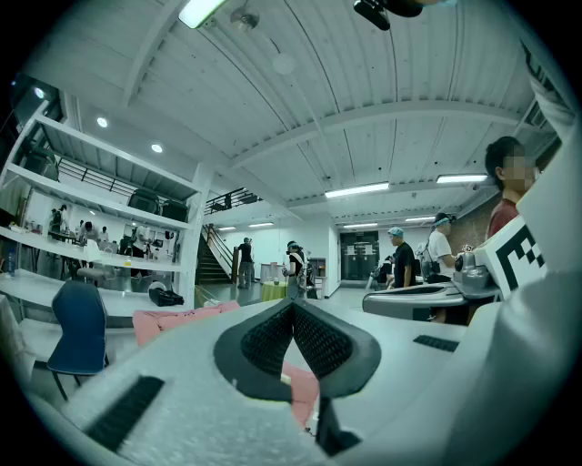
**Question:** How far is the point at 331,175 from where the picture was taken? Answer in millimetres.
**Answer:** 2607

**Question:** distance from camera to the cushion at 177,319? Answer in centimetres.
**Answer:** 50.6

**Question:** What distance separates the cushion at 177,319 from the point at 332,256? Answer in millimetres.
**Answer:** 4343

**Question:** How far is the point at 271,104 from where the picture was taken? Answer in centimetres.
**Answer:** 124.7

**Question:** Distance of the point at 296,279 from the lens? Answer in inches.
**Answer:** 81.3

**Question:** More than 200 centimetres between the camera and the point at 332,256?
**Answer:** yes

